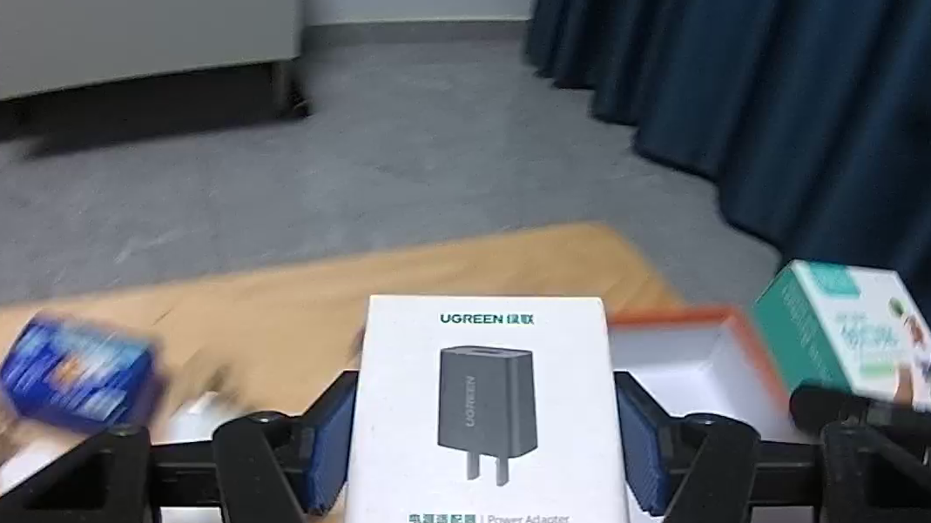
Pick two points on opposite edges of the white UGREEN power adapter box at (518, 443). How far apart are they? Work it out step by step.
Physical size ≈ 4.6 cm
Edges: (350, 444), (620, 443)
Size in pixels = √((620 − 350)² + (444 − 443)²) = 270 px
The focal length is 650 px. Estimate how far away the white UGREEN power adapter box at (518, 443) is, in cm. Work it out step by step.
Distance = focal length × physical size / size in pixels = 650 × 4.6 / 270 = 11.1 cm
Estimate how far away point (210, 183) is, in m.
1.001
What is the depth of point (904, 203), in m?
0.982
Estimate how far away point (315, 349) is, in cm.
31.9
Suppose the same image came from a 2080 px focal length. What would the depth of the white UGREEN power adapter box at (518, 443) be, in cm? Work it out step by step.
Distance = focal length × physical size / size in pixels = 2080 × 4.6 / 270 = 35.4 cm
